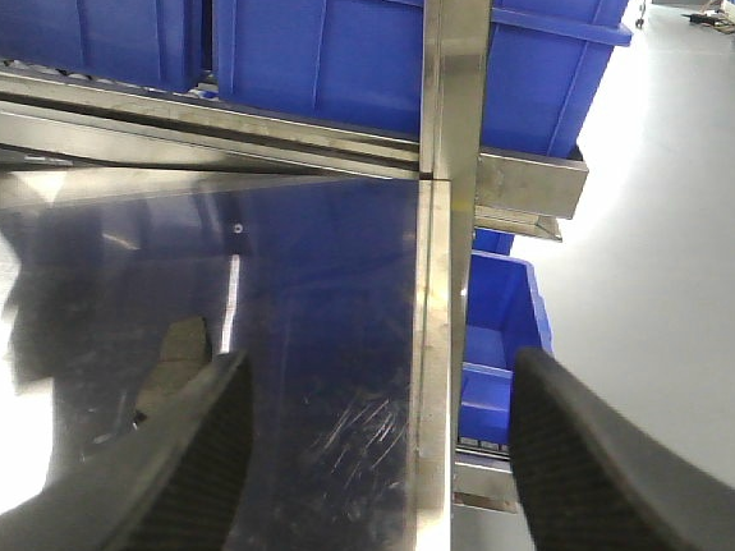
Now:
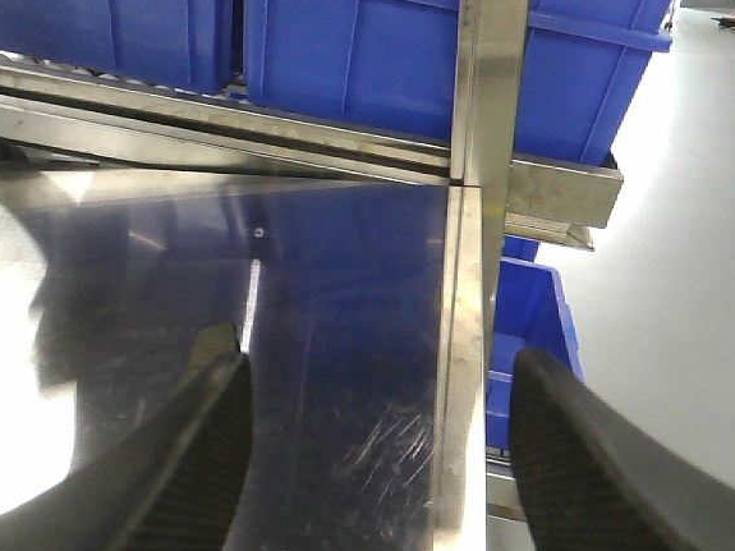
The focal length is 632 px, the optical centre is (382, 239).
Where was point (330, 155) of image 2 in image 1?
[302, 151]
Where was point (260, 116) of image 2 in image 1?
[231, 114]
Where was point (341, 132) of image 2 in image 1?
[312, 128]
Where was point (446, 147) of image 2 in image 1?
[415, 142]
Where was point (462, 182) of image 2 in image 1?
[431, 175]
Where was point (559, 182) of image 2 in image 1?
[526, 174]
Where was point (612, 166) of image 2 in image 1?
[578, 158]
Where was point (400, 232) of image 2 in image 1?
[371, 225]
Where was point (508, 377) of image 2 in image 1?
[484, 369]
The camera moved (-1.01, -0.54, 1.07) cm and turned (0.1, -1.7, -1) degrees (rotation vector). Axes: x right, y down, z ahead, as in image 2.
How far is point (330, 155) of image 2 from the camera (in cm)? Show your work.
Match in image 1: (302, 151)
Lens distortion: small
Corrected for the turn = (302, 151) rotated by (-0.1, 1.7, 1) degrees = (323, 151)
Parallax in x = 323 − 330 = -7 px, too small to triangulate
Depth by eye ≈ 74.3 cm
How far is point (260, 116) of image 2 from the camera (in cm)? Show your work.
Match in image 1: (231, 114)
Lens distortion: small
Corrected for the turn = (231, 114) rotated by (-0.1, 1.7, 1) degrees = (253, 114)
Parallax in x = 253 − 260 = -7 px, too small to triangulate
Depth by eye ≈ 73.4 cm
